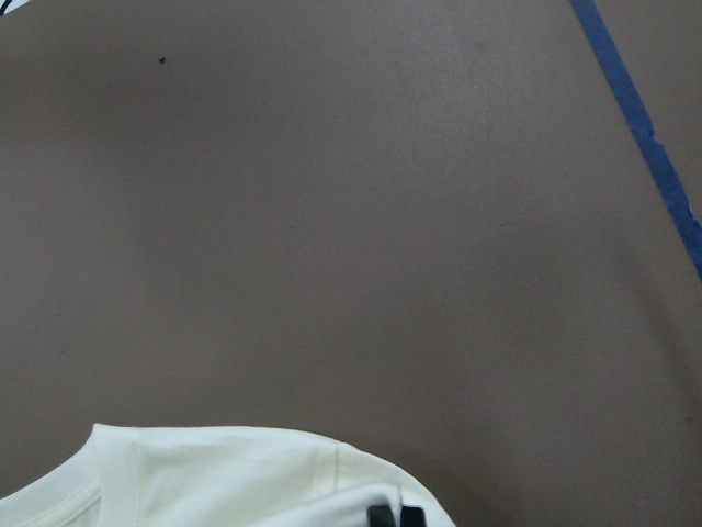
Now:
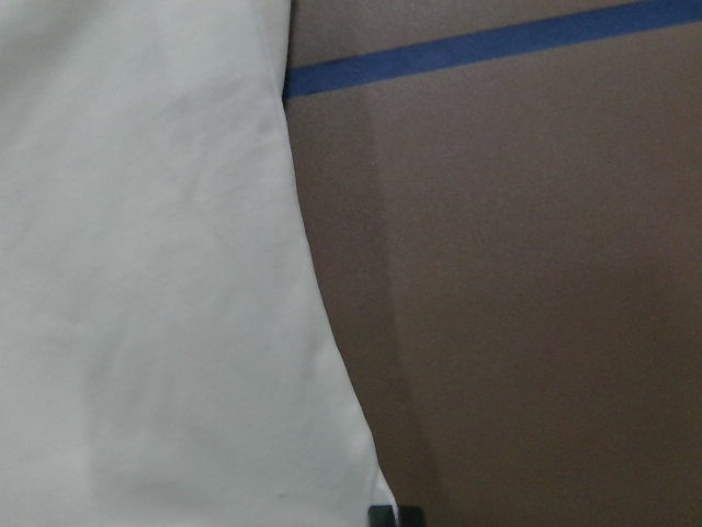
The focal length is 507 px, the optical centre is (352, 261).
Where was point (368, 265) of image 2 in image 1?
out of view
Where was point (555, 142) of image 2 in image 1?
out of view
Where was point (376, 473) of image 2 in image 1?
out of view
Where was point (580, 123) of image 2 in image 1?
out of view
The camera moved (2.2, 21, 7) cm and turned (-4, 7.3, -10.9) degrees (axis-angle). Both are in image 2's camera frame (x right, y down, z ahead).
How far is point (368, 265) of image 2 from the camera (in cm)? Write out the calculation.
Same point in image 1: out of view, so can't triangulate
Depth: about 17.1 cm
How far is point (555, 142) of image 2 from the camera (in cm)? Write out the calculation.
Same point in image 1: out of view, so can't triangulate
Depth: about 17.0 cm
